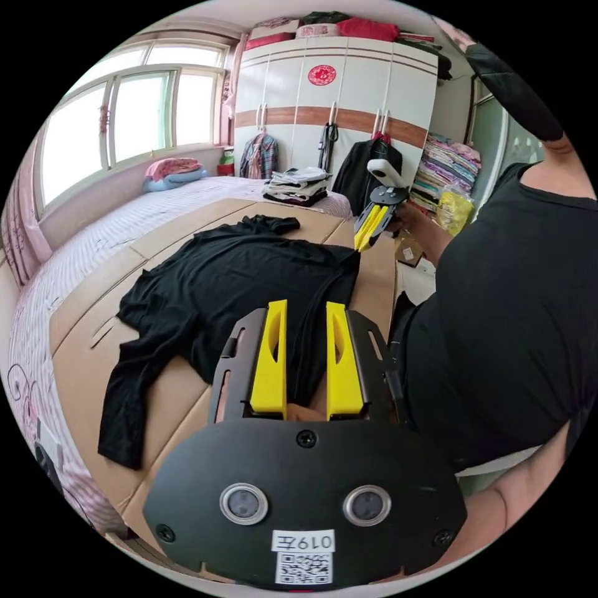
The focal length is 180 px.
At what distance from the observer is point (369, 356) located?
0.267 ft

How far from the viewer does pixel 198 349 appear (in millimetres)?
282

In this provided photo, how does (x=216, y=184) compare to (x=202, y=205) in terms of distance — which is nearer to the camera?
(x=202, y=205)

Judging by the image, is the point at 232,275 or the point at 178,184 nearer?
the point at 232,275

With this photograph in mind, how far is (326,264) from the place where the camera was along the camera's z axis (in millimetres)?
487

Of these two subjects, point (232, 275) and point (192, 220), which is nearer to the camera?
point (232, 275)

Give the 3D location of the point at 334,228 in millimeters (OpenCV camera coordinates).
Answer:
(138, -310, 681)

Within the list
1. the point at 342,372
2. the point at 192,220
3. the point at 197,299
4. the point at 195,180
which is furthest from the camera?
the point at 195,180

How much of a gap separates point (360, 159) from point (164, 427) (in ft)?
7.44

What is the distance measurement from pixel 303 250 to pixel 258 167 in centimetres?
214.1

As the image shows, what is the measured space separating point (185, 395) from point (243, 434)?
10.69 inches

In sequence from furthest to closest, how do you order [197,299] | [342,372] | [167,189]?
[167,189] > [197,299] > [342,372]

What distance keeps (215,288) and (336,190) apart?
77.45 inches

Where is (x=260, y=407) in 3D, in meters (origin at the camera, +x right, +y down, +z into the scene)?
(-0.016, 0.041, 0.062)

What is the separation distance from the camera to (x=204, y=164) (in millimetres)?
1922

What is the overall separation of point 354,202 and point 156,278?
197.9 centimetres

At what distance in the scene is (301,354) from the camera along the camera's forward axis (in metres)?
0.30

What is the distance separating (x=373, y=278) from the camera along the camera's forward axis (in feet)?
1.58

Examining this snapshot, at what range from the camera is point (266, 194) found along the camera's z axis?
3.261 ft

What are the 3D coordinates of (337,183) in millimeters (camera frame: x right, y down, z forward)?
(422, -1364, 1694)

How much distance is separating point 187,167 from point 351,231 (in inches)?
80.45

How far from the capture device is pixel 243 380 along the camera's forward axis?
0.07m

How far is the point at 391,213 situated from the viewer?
28.9 centimetres
